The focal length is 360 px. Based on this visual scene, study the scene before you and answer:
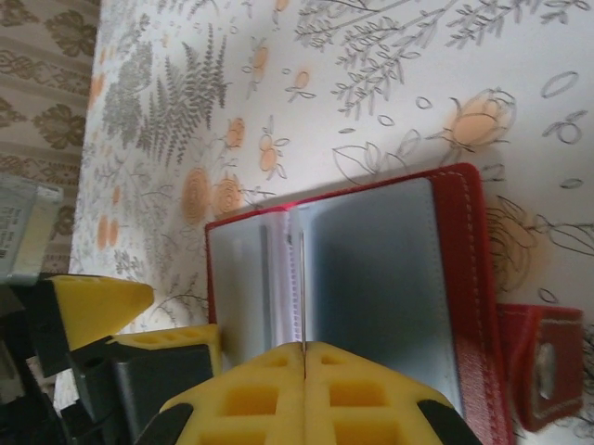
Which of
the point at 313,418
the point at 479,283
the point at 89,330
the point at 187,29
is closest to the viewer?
the point at 313,418

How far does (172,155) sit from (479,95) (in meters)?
0.23

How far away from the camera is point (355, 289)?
4.79 inches

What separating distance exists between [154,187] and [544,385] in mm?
286

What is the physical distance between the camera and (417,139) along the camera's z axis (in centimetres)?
12.7

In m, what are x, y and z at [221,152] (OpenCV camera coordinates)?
(-0.048, -0.043, 0.224)

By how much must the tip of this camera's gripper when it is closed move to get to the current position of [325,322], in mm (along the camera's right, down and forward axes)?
(8, 1, 38)

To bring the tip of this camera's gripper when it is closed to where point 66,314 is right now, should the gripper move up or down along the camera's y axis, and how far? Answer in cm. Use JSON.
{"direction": "down", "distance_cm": 2.1}

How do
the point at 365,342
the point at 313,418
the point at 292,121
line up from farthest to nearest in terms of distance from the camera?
the point at 292,121 > the point at 365,342 > the point at 313,418

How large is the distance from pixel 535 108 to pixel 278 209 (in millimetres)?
105

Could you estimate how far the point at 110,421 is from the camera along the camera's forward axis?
130mm

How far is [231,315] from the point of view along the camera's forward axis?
0.579ft

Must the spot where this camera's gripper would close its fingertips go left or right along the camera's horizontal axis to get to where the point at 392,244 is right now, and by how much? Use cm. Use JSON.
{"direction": "right", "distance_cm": 2.7}

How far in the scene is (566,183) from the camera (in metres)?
0.09

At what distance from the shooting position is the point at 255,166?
196 mm

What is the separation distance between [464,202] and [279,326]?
86 millimetres

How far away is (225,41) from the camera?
232 mm

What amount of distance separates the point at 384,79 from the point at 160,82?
0.24 metres

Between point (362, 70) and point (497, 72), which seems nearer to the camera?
point (497, 72)

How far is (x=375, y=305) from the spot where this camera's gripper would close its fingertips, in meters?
0.03

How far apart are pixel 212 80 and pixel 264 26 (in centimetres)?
5.8

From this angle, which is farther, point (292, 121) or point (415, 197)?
point (292, 121)

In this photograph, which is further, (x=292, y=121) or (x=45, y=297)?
(x=45, y=297)

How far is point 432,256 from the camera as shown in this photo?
0.10 metres

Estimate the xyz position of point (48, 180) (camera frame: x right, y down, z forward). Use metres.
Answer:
(-0.378, -0.063, 0.540)

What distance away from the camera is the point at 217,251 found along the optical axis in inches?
7.35

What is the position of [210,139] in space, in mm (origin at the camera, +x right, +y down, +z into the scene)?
(-58, -54, 236)
